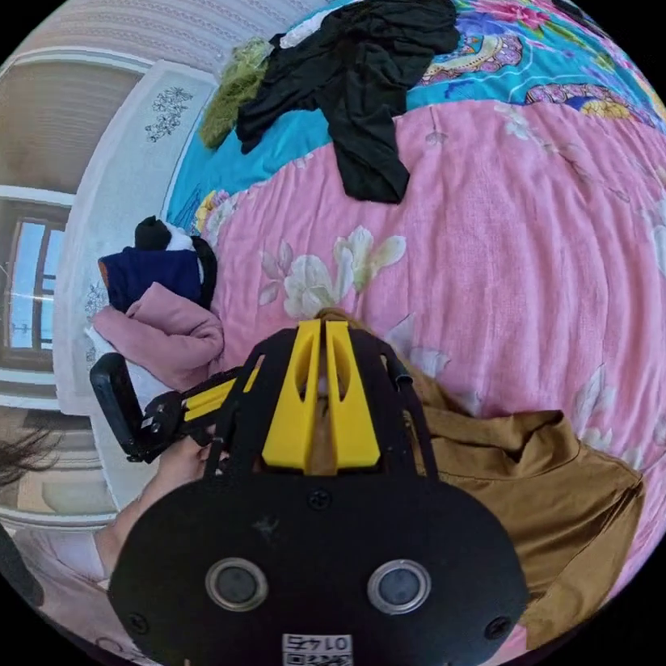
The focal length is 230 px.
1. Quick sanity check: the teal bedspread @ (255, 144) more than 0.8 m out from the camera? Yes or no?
no
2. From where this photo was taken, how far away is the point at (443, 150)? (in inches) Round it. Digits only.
6
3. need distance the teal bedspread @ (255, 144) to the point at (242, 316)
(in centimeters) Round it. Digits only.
37
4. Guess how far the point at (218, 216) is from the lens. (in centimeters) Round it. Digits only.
41
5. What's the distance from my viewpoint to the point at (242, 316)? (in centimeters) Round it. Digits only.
33
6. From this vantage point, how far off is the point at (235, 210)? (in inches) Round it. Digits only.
14
